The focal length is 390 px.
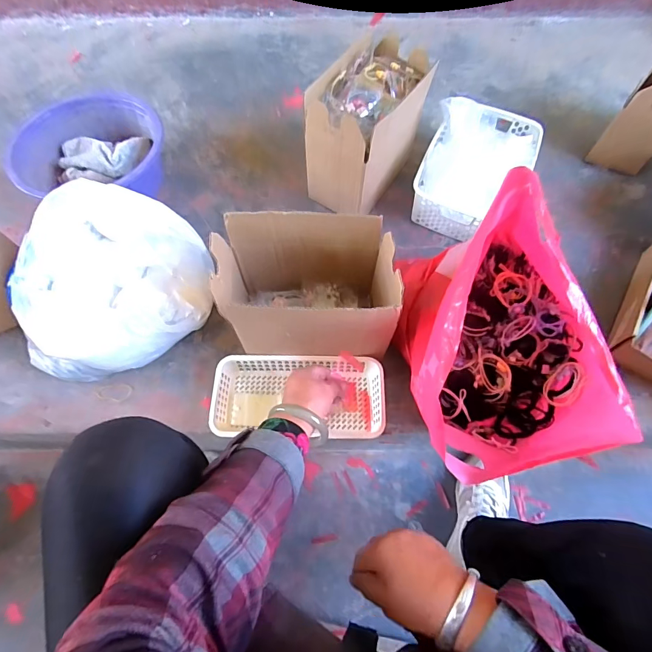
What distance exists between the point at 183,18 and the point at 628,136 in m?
1.21

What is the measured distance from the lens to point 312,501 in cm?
75.7

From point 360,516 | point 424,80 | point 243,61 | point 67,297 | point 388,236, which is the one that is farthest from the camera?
point 243,61

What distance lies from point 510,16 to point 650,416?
3.900 ft

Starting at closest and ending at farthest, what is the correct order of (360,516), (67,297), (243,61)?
(67,297) → (360,516) → (243,61)

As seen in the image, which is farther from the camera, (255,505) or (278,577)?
(278,577)

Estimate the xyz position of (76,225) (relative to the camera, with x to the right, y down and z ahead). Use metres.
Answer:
(-0.400, -0.161, 0.620)

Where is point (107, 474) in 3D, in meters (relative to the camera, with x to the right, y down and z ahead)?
(-0.194, 0.132, 0.343)

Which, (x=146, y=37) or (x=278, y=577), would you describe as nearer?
(x=278, y=577)

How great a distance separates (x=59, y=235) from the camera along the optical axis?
612 millimetres

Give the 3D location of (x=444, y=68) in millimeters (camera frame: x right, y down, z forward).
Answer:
(321, -695, 1044)

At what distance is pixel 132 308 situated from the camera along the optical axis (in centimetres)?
59.2

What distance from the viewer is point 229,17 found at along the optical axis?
113.7 cm

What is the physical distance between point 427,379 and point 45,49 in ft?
4.51

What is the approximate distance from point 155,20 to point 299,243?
1.05 metres

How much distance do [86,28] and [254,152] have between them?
0.72 metres

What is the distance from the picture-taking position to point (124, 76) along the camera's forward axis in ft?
3.29

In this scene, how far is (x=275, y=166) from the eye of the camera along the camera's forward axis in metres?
0.87

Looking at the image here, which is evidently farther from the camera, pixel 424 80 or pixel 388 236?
pixel 424 80

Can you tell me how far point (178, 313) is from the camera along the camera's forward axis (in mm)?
578

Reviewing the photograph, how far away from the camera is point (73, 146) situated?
0.82 metres

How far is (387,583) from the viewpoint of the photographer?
32.6 cm

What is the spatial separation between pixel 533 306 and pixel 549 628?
0.43 meters
